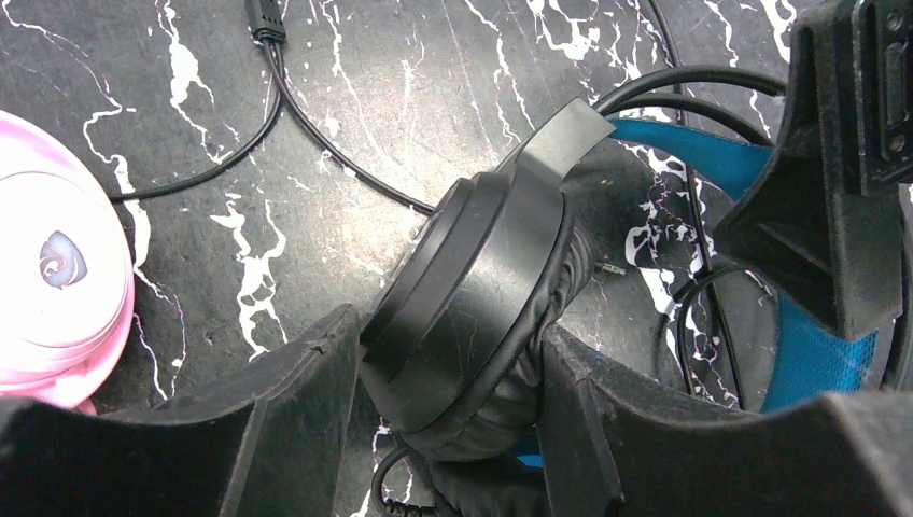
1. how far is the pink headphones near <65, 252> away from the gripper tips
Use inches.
4.6 in, roughly.
